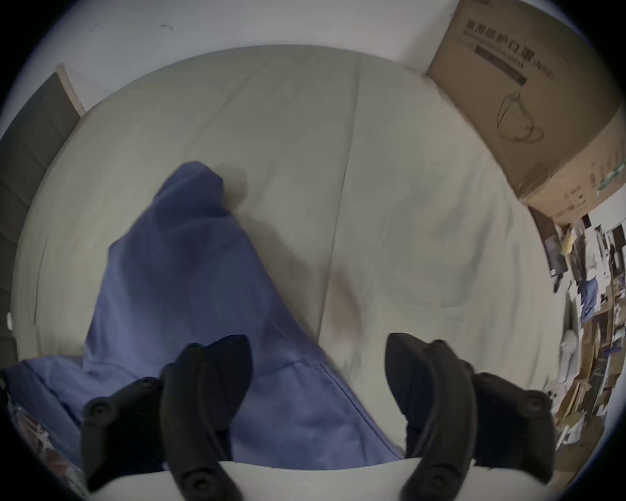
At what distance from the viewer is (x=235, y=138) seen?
178 millimetres

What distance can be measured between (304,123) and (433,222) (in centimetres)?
17.9

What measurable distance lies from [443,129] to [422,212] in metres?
0.236

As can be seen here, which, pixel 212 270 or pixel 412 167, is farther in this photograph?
pixel 412 167

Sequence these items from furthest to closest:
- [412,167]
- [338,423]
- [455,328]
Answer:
[412,167] > [455,328] > [338,423]

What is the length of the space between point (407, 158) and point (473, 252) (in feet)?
0.433

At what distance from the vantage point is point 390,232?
0.157m

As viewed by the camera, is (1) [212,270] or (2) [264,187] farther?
(2) [264,187]

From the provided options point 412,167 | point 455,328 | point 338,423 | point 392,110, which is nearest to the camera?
point 338,423

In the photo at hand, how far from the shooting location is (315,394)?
10.8 cm

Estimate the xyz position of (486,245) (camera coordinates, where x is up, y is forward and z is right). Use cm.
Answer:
(0.8, 17.1, 20.7)

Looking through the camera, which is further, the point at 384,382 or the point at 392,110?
the point at 392,110

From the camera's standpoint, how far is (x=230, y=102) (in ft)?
0.676

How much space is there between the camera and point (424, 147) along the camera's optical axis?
8.40 inches

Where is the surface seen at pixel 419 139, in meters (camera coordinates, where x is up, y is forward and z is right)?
(0.159, 0.220, 0.150)

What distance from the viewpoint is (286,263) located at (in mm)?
138

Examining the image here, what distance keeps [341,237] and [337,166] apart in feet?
0.249

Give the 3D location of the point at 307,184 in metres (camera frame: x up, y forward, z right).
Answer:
(0.058, 0.164, -0.005)

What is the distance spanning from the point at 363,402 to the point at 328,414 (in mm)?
26

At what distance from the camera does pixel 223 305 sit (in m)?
0.121

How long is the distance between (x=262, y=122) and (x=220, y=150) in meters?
0.064

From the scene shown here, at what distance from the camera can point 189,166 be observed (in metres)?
0.148

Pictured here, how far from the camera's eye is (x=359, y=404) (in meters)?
0.106
